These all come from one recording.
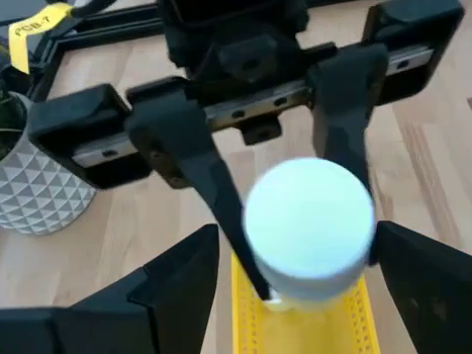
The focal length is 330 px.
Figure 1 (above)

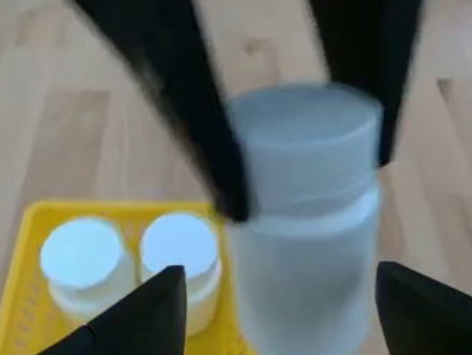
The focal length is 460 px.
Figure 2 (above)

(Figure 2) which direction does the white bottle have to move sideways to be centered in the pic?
left
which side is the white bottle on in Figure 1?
right
